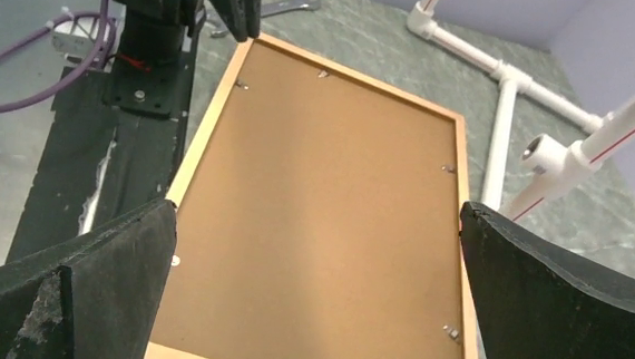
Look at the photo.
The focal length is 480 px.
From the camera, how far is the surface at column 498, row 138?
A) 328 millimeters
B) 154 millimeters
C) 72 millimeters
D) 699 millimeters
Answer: D)
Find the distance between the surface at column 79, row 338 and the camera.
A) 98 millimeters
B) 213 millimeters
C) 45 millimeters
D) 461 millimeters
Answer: A)
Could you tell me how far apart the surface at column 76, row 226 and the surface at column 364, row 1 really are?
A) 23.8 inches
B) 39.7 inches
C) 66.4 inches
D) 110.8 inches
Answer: A)
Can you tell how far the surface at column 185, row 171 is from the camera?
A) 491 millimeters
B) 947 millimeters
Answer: A)
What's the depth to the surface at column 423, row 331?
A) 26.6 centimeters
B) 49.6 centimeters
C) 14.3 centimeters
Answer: B)
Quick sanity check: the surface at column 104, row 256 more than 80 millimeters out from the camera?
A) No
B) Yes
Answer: B)
